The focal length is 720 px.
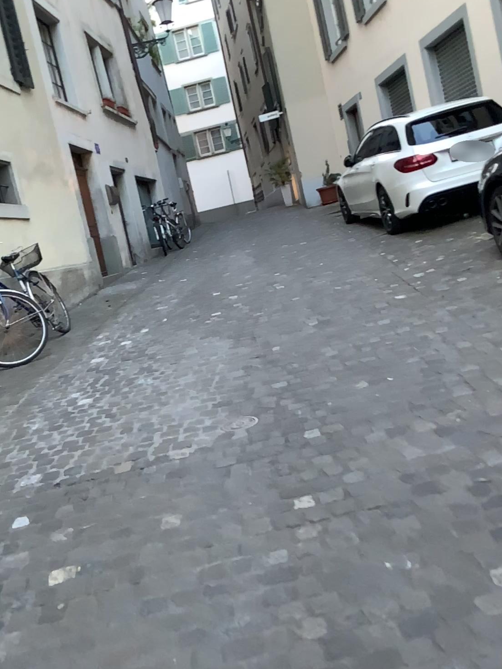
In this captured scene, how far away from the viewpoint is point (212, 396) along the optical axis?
411cm

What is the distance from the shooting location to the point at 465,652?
1827 millimetres

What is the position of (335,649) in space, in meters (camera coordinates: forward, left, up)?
(1.94, -0.22, -0.82)

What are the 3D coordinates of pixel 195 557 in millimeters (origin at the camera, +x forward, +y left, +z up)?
(2512, 190, -758)

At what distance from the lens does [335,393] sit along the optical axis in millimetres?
3740

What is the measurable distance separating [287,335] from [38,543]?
8.38ft

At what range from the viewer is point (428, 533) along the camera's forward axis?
7.71ft

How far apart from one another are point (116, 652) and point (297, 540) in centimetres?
69

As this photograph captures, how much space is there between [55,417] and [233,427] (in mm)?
1281

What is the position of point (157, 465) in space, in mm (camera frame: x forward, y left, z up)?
(3334, 425, -595)

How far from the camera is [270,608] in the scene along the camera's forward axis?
7.09ft

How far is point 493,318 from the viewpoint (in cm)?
439

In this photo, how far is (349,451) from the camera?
3054mm

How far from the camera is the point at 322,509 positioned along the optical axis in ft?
8.68

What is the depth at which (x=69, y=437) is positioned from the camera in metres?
3.91
